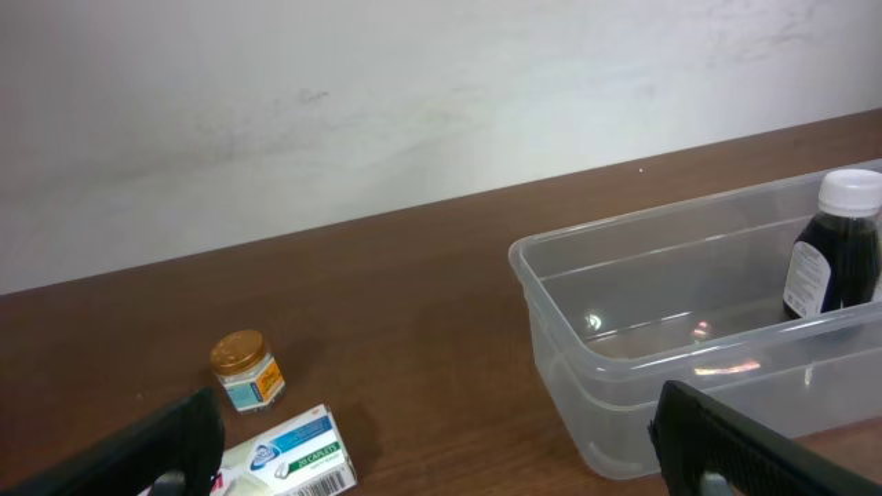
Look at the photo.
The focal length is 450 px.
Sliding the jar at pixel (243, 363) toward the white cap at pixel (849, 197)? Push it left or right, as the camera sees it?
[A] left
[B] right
[B] right
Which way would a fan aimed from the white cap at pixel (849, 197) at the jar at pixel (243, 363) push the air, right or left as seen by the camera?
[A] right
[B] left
[B] left
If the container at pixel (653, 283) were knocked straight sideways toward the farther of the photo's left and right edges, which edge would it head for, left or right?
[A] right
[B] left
[B] left
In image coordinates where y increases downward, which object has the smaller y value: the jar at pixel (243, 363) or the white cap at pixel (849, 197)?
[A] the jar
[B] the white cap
[B] the white cap
